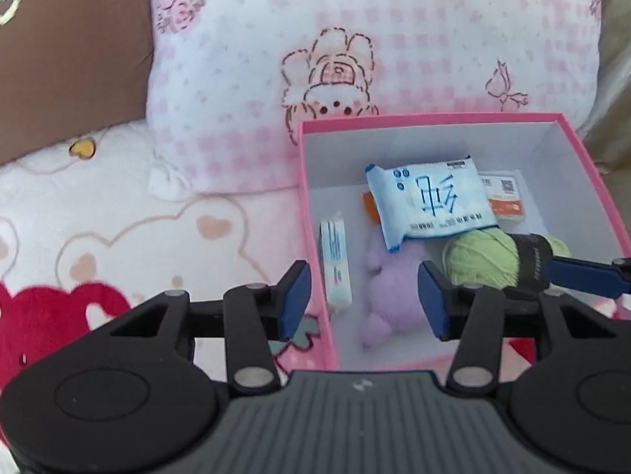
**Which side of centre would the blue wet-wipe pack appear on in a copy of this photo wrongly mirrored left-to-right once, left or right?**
left

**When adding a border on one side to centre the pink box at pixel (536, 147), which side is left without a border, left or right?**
left

